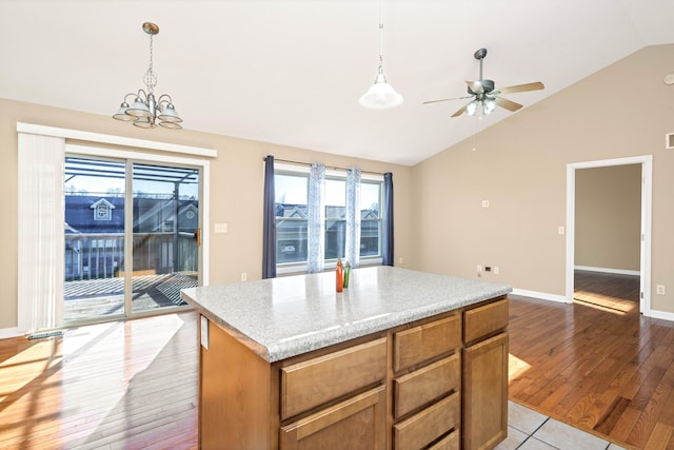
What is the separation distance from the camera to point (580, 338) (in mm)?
3537

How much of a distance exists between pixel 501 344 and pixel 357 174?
4765 millimetres

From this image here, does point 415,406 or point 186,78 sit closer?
point 415,406

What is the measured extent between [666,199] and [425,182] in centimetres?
380

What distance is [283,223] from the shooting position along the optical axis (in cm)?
564

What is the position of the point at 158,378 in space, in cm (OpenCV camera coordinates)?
(-147, 127, 263)

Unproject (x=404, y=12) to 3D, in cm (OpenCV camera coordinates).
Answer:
(66, -208, 312)

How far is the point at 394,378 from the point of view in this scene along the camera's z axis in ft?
4.33

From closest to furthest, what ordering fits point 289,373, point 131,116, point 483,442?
point 289,373 → point 483,442 → point 131,116

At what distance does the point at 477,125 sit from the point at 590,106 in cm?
165

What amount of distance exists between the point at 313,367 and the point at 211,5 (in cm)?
304

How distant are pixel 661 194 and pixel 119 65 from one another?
6729 millimetres

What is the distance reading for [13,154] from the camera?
345 centimetres

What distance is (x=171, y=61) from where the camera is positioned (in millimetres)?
3246

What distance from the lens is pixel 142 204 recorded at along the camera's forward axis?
4.30m

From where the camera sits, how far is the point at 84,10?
259 centimetres

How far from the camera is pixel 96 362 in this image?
292 cm

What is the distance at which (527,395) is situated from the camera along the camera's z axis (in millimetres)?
2434

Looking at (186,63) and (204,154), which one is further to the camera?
(204,154)

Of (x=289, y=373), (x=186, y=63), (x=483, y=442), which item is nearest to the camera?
(x=289, y=373)

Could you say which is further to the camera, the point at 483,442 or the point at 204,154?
the point at 204,154

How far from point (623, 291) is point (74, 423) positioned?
7.83 metres

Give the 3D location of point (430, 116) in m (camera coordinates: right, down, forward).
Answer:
(1.54, -1.79, 5.27)
